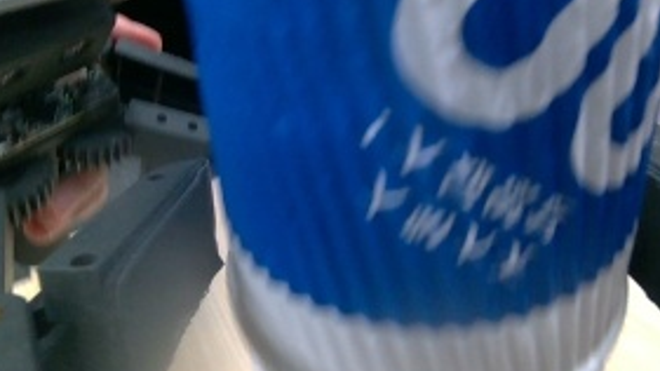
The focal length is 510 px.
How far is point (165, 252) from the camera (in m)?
0.074
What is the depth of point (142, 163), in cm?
17.7
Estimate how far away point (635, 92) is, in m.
0.052
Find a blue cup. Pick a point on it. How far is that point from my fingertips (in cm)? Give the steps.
Where the fingertips would meet: at (412, 190), depth ≈ 11.2 cm
Blue cup: at (405, 106), depth ≈ 4.6 cm
Ahead = object depth - fingertip depth = 4.6 - 11.2 = -6.6 cm
Right of the fingertips ≈ -0.6 cm
Down from the fingertips ≈ -1.2 cm
Straight-line distance = sqrt(ahead^2 + right^2 + down^2) = sqrt((-6.6)^2 + (-0.6)^2 + (-1.2)^2) = 6.7 cm
